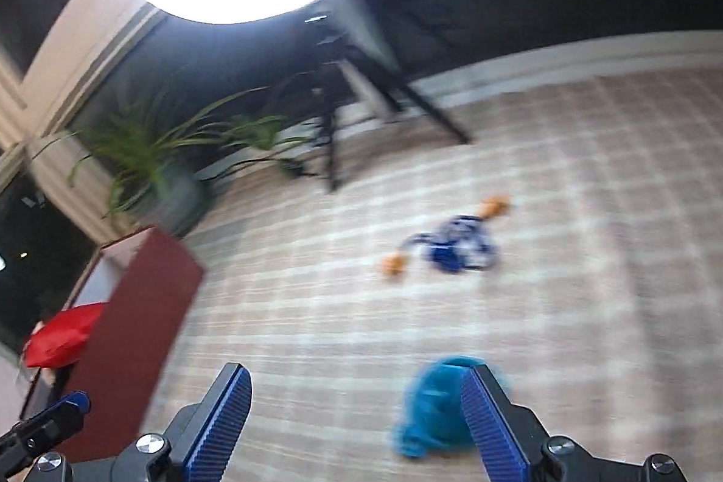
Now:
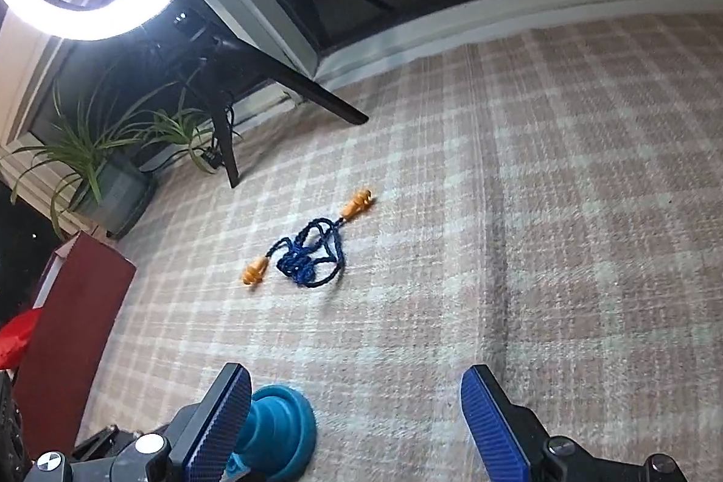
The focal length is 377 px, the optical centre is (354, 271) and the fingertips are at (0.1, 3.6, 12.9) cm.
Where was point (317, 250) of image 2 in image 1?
[458, 243]
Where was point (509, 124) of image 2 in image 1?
[603, 151]
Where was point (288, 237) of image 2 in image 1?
[423, 233]
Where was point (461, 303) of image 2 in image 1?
[608, 296]
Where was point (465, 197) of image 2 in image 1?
[590, 204]
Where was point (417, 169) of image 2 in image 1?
[538, 180]
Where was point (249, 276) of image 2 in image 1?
[392, 267]
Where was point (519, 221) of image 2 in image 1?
[633, 220]
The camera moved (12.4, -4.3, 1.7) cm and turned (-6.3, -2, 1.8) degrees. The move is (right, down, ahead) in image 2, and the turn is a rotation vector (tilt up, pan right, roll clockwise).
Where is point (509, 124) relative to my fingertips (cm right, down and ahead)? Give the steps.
Match in image 1: (603, 151)
Lens distortion: too large to triangulate
Depth ~ 24.2 cm
Right of the camera ~ 11.2 cm
Down from the camera ~ -10.7 cm
From the fingertips = (right, down, depth) - fingertips = (11.2, -10.7, 24.2) - (0.1, 3.6, 12.9) = (11.1, -14.3, 11.3) cm
Would closing now pinch that exact spot? no
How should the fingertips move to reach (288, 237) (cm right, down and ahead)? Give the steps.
Match in image 1: (423, 233)
Lens distortion: small
Corrected for the turn = (423, 233) rotated by (6.3, 2, -1.8) degrees = (436, 188)
Parallax in x = 436 - 288 = 148 px
Pixels from centre = 436 - 354 = 82 px
Depth = (focal length * move right - pixels from centre * move ahead) / parallax = (377 * 12.4 - 82 * 1.7) / 148 = (4674.8 - 139.4) / 148 = 4535.4 / 148 = 30.6 cm
Right of the camera = (x - centre x) * depth / focal length = (288 - 354) * 30.6 / 377 = -5.4 cm
Down from the camera = (y - centre y) * depth / focal length = (237 - 271) * 30.6 / 377 = -2.8 cm
From the fingertips = (right, down, depth) - fingertips = (-5.4, -2.8, 30.6) - (0.1, 3.6, 12.9) = (-5.5, -6.4, 17.7) cm
Would closing now pinch that exact spot? no
